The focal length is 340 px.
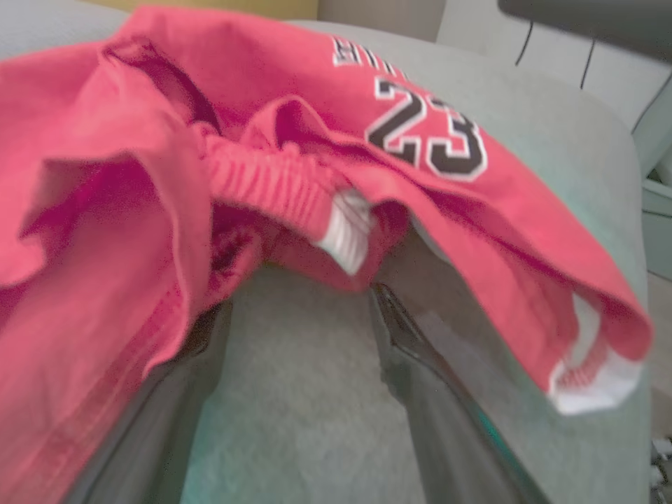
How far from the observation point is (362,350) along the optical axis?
117 millimetres

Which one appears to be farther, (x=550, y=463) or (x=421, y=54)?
(x=421, y=54)

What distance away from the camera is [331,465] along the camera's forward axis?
0.300 feet

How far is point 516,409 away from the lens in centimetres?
11.8

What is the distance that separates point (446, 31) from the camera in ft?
3.00

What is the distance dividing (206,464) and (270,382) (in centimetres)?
2.8

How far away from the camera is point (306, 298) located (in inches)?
4.94

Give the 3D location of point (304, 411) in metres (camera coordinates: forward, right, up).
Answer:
(0.099, -0.009, -0.047)

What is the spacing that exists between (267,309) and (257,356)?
0.02m

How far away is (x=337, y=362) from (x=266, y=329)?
1.03 inches

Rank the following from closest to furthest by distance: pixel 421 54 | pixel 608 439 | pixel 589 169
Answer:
pixel 608 439 < pixel 589 169 < pixel 421 54

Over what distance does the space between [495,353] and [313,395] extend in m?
0.07

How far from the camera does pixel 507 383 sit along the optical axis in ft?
0.41

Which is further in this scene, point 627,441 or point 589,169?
point 589,169

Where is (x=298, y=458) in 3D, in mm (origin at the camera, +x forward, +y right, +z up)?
(90, -10, -57)

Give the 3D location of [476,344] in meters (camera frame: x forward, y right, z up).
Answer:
(0.132, 0.052, -0.035)

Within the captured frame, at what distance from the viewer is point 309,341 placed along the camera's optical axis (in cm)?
11.4

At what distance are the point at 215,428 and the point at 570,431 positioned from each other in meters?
0.12

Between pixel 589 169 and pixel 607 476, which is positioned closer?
pixel 607 476

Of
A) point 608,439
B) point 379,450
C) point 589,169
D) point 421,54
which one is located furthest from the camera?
point 421,54

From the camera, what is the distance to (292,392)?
10.2 centimetres

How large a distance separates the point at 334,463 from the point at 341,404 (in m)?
0.02

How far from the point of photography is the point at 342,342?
117 mm
